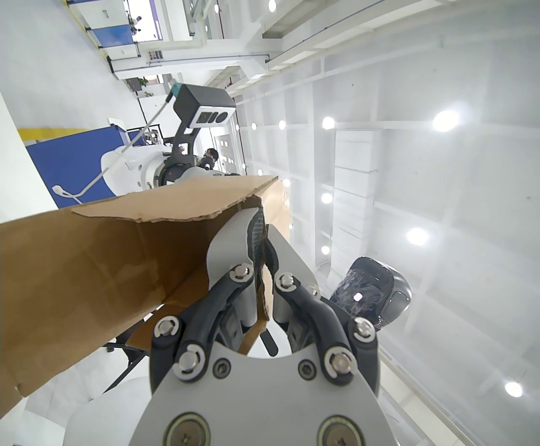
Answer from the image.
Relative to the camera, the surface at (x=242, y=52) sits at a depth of 4.9 metres.
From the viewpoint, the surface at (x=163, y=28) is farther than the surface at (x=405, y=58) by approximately 2.3 metres.
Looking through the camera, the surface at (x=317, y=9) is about 3.5 metres away.
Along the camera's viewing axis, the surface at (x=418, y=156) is 2.9 metres out.
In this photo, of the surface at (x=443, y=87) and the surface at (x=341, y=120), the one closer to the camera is the surface at (x=443, y=87).
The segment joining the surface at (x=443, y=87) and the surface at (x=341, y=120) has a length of 1.7 metres.
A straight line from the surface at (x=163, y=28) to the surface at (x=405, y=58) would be 5.9 metres long.
